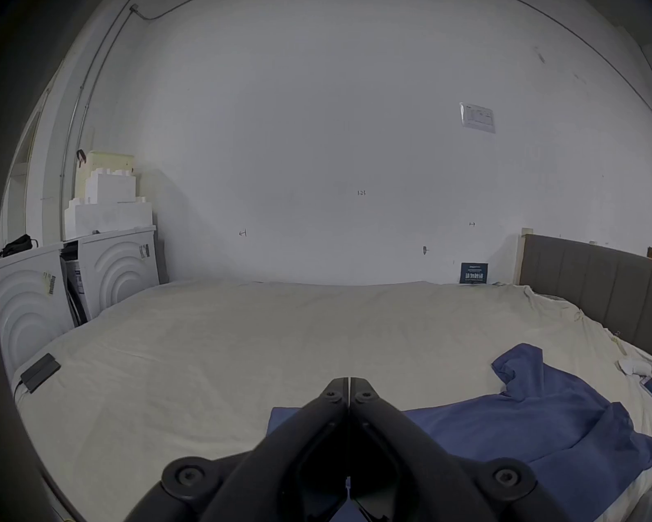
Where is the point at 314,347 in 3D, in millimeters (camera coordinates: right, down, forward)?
(-31, 213, 545)

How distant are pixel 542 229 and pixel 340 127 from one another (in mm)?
1350

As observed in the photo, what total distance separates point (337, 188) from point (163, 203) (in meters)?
1.146

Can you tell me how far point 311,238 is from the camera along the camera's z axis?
3.926 feet

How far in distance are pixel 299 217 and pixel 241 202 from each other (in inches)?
13.64

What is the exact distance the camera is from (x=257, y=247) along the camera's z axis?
1243 millimetres

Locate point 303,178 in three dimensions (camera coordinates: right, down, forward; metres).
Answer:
(-0.121, -0.426, 1.152)

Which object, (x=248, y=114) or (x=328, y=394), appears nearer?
(x=328, y=394)

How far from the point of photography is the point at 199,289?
3.368ft

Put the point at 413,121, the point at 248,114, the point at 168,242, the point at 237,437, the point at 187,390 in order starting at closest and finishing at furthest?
the point at 237,437
the point at 187,390
the point at 413,121
the point at 248,114
the point at 168,242

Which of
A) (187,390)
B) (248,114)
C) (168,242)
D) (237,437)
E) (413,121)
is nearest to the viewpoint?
(237,437)

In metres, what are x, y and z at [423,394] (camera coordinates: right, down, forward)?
(0.179, 0.249, 0.361)

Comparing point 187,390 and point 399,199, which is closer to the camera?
point 187,390

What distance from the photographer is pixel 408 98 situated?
3.298 feet

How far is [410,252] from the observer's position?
3.757 feet

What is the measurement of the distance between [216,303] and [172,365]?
40.6 cm

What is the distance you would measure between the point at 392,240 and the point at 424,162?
44.7 centimetres

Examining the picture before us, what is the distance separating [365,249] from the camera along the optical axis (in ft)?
3.846

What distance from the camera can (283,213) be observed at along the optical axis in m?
1.195

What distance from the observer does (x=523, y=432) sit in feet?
0.680

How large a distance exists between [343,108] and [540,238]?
121.1 cm

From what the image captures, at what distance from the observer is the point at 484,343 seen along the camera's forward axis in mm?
499

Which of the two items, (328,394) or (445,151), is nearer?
(328,394)
